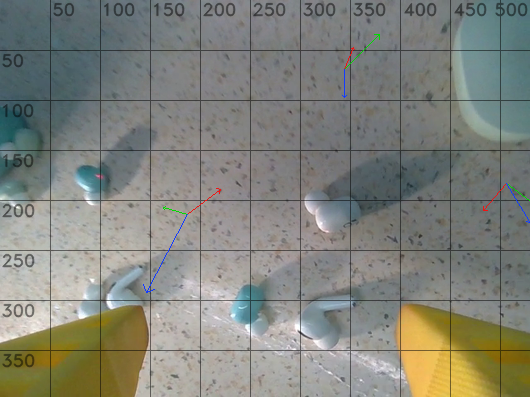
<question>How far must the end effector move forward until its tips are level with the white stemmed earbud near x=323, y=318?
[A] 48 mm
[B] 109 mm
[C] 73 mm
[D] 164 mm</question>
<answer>[A] 48 mm</answer>
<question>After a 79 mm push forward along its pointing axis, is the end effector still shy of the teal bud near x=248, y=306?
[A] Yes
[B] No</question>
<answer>[B] No</answer>
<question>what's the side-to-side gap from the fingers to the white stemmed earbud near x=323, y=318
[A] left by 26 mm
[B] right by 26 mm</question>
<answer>[B] right by 26 mm</answer>
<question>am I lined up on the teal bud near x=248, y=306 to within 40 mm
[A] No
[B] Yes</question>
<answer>[A] No</answer>
